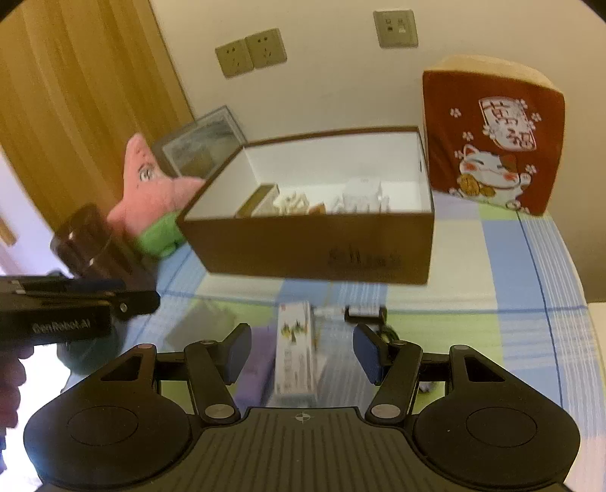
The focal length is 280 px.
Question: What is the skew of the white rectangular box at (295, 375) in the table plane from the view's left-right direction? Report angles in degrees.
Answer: 88°

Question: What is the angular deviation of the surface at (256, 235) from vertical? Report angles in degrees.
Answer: 2°

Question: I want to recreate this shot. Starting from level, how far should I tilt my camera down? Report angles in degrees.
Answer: 41°

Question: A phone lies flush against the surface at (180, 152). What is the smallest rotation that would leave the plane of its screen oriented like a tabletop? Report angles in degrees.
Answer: 73°

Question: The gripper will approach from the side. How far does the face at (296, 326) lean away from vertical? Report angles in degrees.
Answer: 81°

